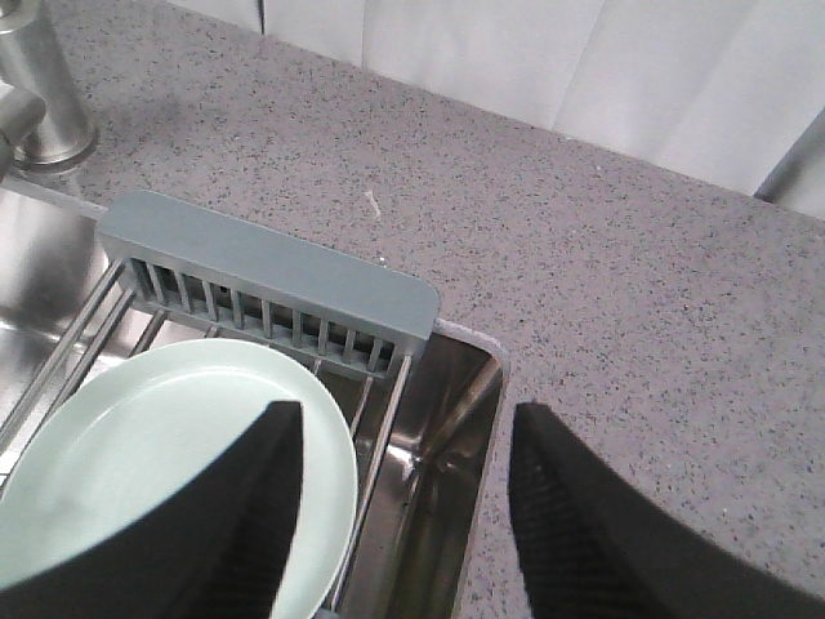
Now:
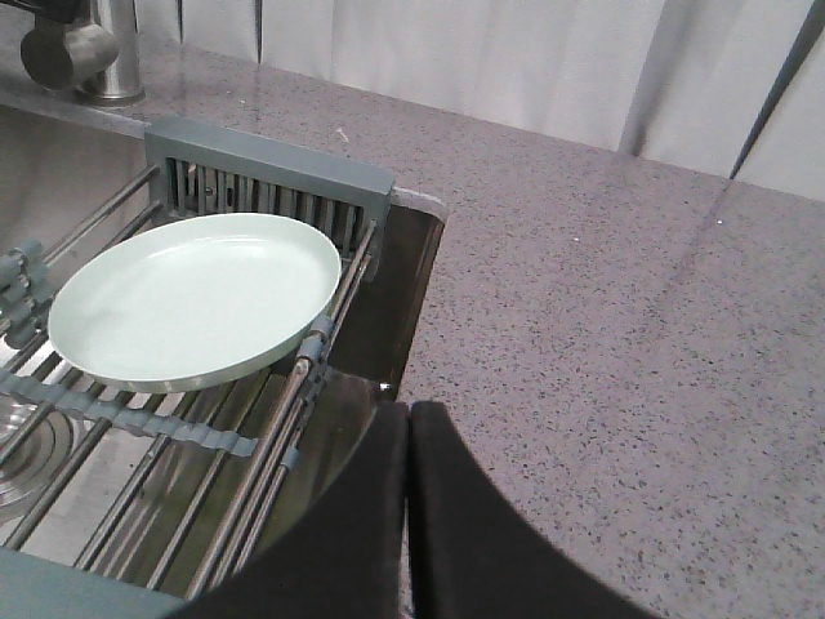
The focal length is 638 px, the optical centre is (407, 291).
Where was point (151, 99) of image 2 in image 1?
[107, 148]
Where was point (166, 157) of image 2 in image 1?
[133, 258]
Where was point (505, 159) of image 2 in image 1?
[597, 232]
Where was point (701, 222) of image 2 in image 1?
out of view
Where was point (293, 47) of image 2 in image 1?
[309, 20]
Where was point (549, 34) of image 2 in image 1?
[693, 45]
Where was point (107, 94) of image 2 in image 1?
[46, 157]
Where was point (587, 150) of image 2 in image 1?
[712, 197]
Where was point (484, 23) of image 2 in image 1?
[593, 21]
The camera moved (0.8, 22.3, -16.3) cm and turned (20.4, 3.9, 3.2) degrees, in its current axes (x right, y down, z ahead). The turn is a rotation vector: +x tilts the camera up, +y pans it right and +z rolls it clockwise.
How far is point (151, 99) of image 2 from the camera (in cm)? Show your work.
Match in image 1: (107, 148)
Lens distortion: small
Without the rotation = (107, 148) rotated by (-20.4, -3.9, -3.2) degrees = (54, 396)
Disparity in y = 396 - 99 = 297 px
Pixels from centre = 396 - 291 = 105 px
Depth = (focal length * move down - pixels from centre * move ahead) / disparity = (638 * 22.3 - 105 * (-16.3)) / 297 = (14227.4 - (-1711.5)) / 297 = 15938.9 / 297 = 53.7 cm
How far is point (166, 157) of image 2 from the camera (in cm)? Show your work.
Match in image 1: (133, 258)
Lens distortion: small
Without the rotation = (133, 258) rotated by (-20.4, -3.9, -3.2) degrees = (69, 513)
Disparity in y = 513 - 157 = 356 px
Pixels from centre = 513 - 291 = 222 px
Depth = (focal length * move down - pixels from centre * move ahead) / disparity = (638 * 22.3 - 222 * (-16.3)) / 356 = (14227.4 - (-3618.6)) / 356 = 17846 / 356 = 50.1 cm
